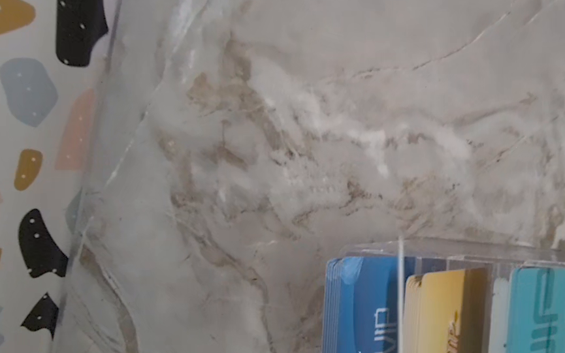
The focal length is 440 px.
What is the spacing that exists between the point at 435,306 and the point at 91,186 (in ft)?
0.848

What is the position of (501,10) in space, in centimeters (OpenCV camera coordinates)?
(11.5, -8.2, 22.1)

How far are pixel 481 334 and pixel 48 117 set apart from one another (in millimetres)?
307

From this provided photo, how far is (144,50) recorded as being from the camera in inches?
12.98

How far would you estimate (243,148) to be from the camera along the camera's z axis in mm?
291

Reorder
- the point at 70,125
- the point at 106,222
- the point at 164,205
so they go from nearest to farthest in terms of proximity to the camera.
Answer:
1. the point at 164,205
2. the point at 106,222
3. the point at 70,125

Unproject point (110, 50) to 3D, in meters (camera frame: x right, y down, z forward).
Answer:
(-0.106, -0.075, 0.347)

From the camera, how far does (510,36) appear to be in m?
0.218

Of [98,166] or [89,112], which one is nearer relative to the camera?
[98,166]

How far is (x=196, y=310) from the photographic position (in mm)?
301

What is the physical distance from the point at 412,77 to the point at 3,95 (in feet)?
0.808

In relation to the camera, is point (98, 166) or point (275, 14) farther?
point (98, 166)

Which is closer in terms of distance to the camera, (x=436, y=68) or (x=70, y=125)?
(x=436, y=68)

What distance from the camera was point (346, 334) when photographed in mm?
181

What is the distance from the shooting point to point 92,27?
36.2cm

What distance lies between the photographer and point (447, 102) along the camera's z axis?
23.2 centimetres

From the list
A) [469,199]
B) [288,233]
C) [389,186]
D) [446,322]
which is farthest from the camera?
[288,233]

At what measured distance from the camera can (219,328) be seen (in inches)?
11.51

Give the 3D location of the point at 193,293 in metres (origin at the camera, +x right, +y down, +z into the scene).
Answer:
(-0.053, 0.072, 0.303)

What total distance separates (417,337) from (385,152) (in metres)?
0.107

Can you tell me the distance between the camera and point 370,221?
0.248 meters

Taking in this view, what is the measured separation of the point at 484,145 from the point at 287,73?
12.4 cm

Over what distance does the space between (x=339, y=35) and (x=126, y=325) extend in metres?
0.227
